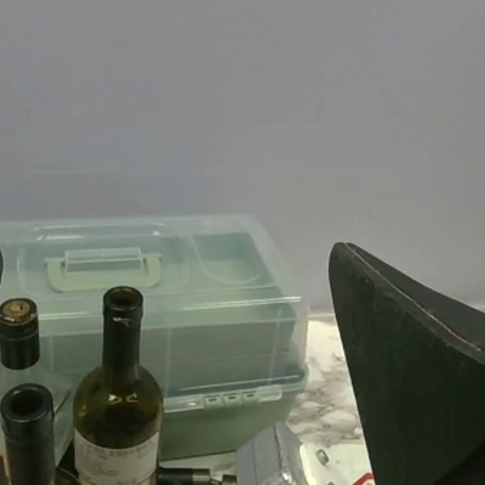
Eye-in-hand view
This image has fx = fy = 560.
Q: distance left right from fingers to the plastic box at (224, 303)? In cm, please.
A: 4.1 centimeters to the right.
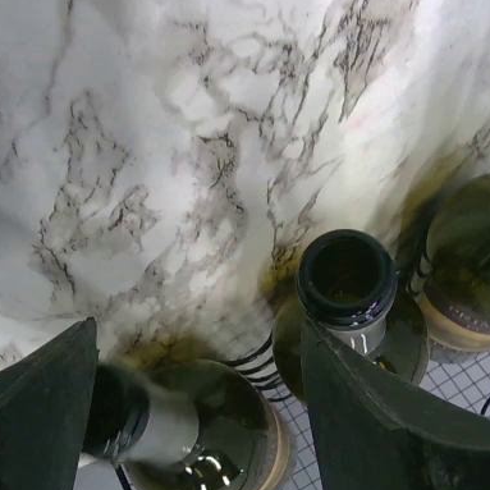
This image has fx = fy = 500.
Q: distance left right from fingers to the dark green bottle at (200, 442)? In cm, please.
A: 0.3 centimeters to the left.
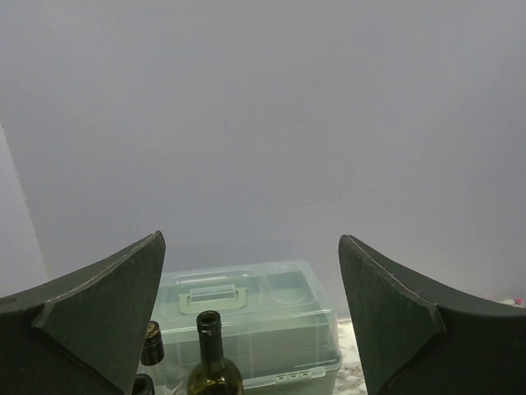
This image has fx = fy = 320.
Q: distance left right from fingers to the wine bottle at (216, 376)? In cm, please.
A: 5.5 centimeters to the left.
